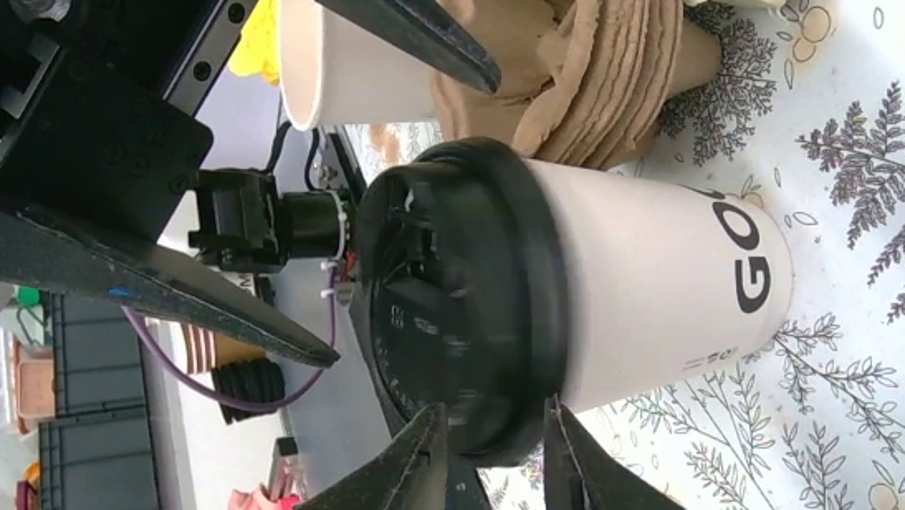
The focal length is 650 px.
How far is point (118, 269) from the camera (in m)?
0.147
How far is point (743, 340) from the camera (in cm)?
21.1
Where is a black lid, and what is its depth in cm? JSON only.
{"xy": [459, 237], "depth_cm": 15.5}
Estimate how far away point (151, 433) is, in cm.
237.6
